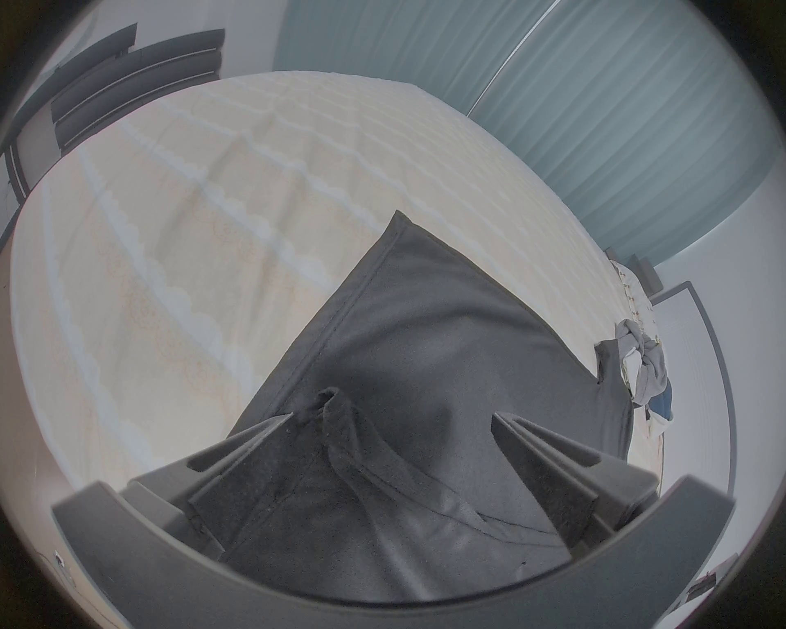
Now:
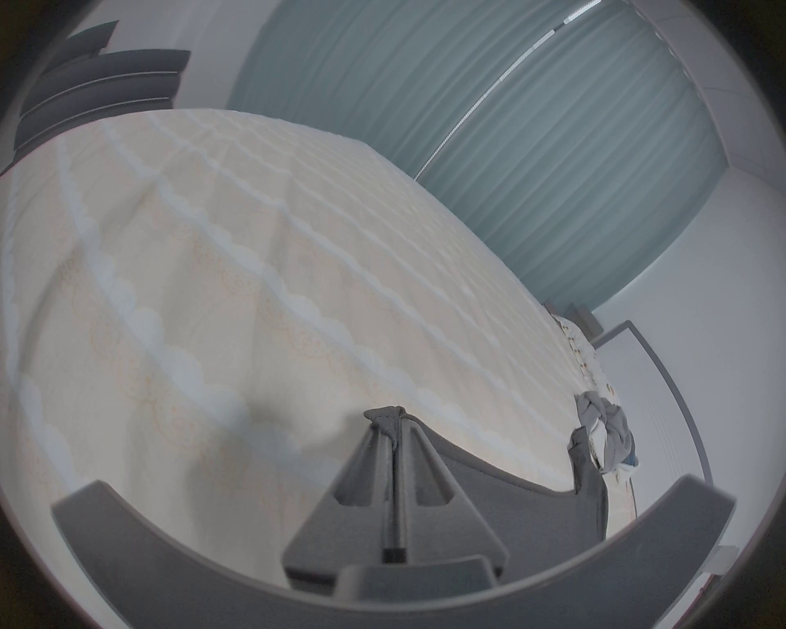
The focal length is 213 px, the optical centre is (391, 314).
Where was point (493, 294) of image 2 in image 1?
[535, 210]
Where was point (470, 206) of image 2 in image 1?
[527, 142]
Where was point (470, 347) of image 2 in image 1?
[499, 225]
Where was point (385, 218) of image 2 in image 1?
[434, 140]
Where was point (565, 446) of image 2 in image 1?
[593, 343]
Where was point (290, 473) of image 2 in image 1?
[373, 225]
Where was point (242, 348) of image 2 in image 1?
[350, 180]
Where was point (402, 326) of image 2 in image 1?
[443, 194]
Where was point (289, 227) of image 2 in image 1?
[366, 138]
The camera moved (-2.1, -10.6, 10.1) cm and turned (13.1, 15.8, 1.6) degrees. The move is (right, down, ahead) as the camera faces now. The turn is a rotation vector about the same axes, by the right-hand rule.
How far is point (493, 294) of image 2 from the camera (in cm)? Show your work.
In image 1: (535, 210)
Lens distortion: too large to triangulate
Depth by eye: about 46.3 cm
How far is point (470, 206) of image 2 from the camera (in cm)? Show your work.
In image 1: (527, 142)
Lens distortion: too large to triangulate
Depth by eye: about 117.4 cm
